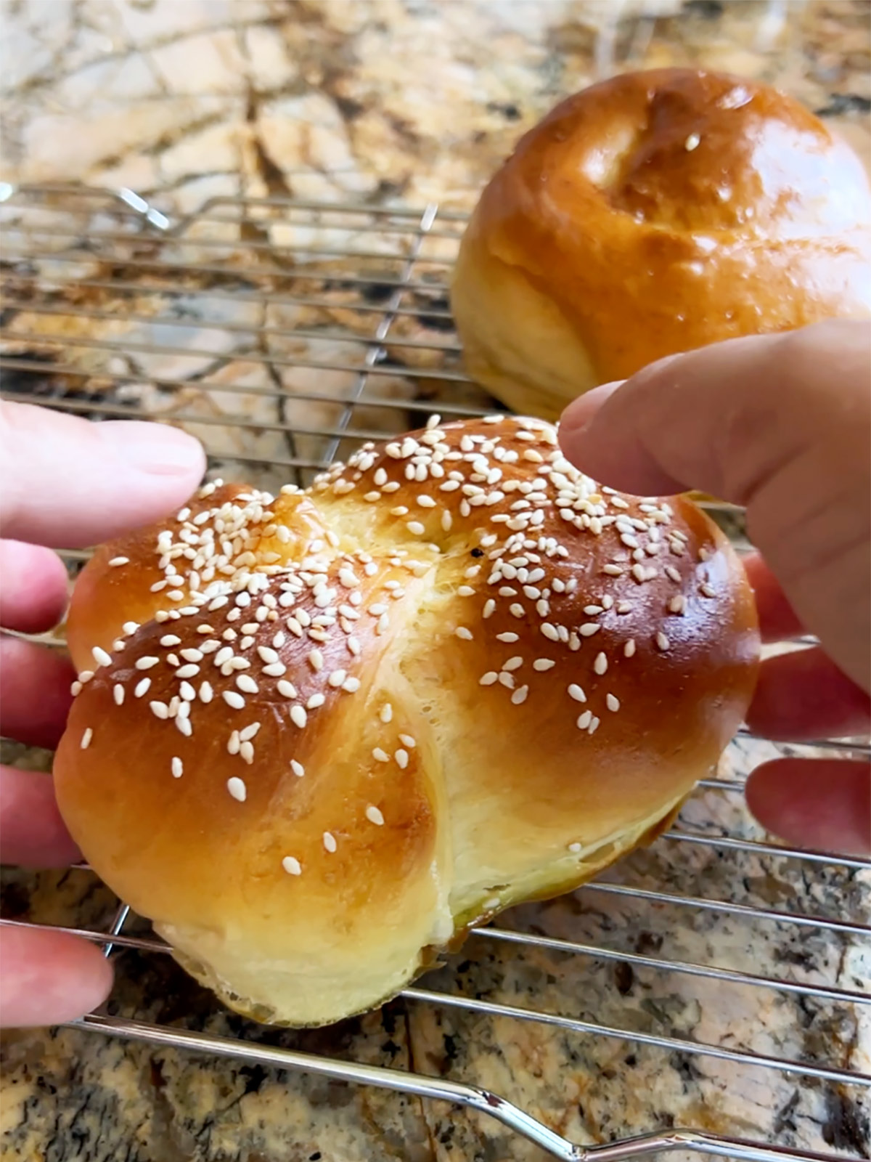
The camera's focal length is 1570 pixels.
I'm wondering how far point 403,895 is from the challah roll with sesame seeds at 392,707. In centimeters, please. Format: JSON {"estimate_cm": 2.9}
Where along the depth axis is the challah roll with sesame seeds at 392,707, counting from the camera? In centimeters, please. Format: JSON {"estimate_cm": 24.7}
is point 9,525 closer than 20 centimetres to the camera
Format: JSON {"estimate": false}
what is distance of point 301,531 to the camera
In centimeters, please. Format: JSON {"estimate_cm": 27.2}
What is the Euclidean distance between point 747,456 and point 301,531? In centimeters, please. Format: JSON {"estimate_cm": 8.9}
